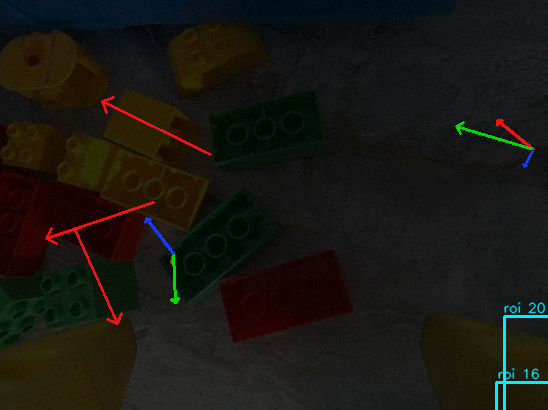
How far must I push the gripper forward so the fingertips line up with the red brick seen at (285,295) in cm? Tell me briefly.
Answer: About 6.8 centimetres along the axis.
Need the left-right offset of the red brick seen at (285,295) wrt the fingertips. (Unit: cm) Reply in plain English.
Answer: Roughly 0.5 centimetres to the right for the red brick seen at (285,295).
